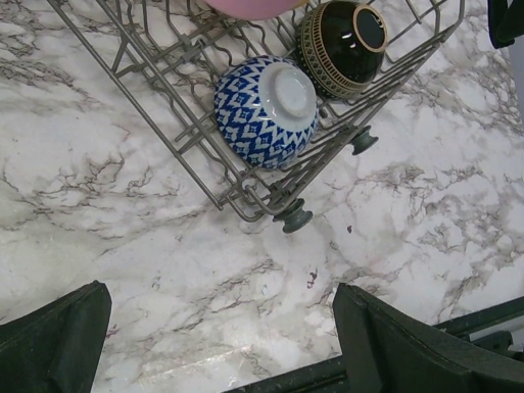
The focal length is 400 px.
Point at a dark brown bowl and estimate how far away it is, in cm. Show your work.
Position in the image: (341, 35)
Edge pixels: (297, 39), (382, 60)
Size in pixels = sqrt((382 - 297)^2 + (60 - 39)^2) = 88 px
Physical size: about 9.8 cm
Distance = focal length * physical size / size in pixels = 400 * 9.8 / 88 = 44.5 cm
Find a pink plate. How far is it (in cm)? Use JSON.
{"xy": [250, 9], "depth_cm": 33.0}
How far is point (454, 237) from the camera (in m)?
0.57
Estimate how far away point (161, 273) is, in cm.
36.3
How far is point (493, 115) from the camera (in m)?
0.66
